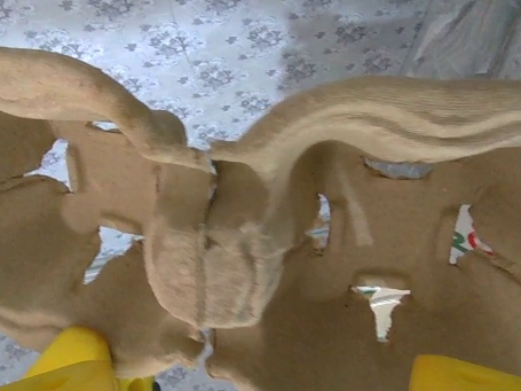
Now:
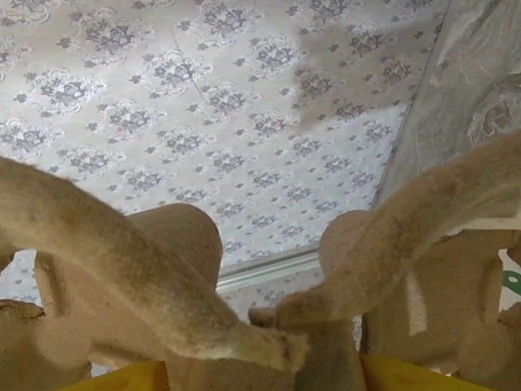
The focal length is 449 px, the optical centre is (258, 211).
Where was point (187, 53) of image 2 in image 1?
[182, 26]
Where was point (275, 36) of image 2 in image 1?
[266, 18]
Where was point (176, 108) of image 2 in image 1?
[168, 79]
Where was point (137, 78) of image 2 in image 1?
[133, 46]
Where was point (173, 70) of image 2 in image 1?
[168, 42]
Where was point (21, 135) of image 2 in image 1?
hidden
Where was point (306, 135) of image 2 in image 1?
hidden
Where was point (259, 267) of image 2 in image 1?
hidden
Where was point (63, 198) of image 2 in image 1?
moved
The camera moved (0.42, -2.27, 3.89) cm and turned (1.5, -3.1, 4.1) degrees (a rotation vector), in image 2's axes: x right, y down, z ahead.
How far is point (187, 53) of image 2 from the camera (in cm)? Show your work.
Same point in image 1: (182, 26)
Lens distortion: small
With the camera's turn undone = (182, 26) rotated by (-1.5, 3.1, -4.1) degrees = (195, 46)
Parallax in x = 195 − 187 = 8 px, too small to triangulate
Depth ≈ 53.0 cm
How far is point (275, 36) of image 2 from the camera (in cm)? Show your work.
Same point in image 1: (266, 18)
Lens distortion: small
With the camera's turn undone = (266, 18) rotated by (-1.5, 3.1, -4.1) degrees = (277, 31)
Parallax in y = 31 − 36 = -5 px, too small to triangulate
Depth ≈ 55.0 cm
